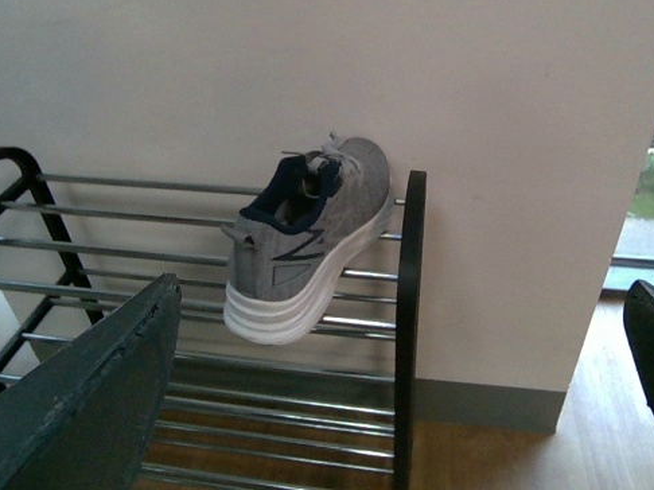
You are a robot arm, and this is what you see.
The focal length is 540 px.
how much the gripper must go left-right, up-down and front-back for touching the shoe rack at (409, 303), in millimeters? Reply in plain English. 32 millimeters right, 244 millimeters down and 252 millimeters forward in the hand's frame.
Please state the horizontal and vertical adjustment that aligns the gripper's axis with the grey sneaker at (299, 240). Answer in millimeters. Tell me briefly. You'd move 59 millimeters left and 199 millimeters down.
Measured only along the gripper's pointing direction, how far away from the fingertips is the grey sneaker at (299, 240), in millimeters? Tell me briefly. The grey sneaker at (299, 240) is 278 millimeters ahead.
